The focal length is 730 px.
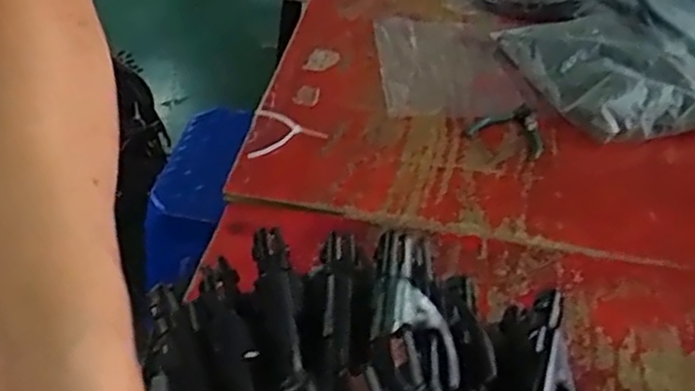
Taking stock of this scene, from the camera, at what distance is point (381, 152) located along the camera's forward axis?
0.92 m

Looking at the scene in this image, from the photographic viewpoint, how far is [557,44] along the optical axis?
1059 mm

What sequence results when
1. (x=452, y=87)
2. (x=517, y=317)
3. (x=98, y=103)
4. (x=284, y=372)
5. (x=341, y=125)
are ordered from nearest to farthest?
(x=98, y=103), (x=284, y=372), (x=517, y=317), (x=341, y=125), (x=452, y=87)

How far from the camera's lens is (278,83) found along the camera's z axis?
101.6 centimetres

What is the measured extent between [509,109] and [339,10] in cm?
36.7

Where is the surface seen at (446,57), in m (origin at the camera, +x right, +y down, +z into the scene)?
(0.151, -0.212, 1.122)

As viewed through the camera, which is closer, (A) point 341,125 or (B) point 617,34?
(A) point 341,125

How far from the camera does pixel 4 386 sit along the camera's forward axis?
0.811 ft

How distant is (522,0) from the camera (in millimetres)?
1227

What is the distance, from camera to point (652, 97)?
37.41 inches

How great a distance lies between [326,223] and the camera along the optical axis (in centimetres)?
82.8

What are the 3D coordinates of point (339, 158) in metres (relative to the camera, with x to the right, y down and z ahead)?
(-0.011, -0.047, 0.910)

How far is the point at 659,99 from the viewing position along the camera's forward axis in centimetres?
94.8

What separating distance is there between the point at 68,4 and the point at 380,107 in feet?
2.27

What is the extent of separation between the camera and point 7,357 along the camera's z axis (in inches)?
9.90

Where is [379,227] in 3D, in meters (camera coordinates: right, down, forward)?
(0.035, 0.036, 0.815)

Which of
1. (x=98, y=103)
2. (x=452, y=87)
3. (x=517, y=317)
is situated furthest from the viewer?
(x=452, y=87)

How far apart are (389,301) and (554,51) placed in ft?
2.02

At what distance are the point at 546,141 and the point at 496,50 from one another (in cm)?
23.7

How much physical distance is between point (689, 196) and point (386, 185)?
36.8 centimetres

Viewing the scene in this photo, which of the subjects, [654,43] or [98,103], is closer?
[98,103]

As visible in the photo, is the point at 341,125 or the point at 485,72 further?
the point at 485,72

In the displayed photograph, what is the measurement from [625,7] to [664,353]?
2.091ft
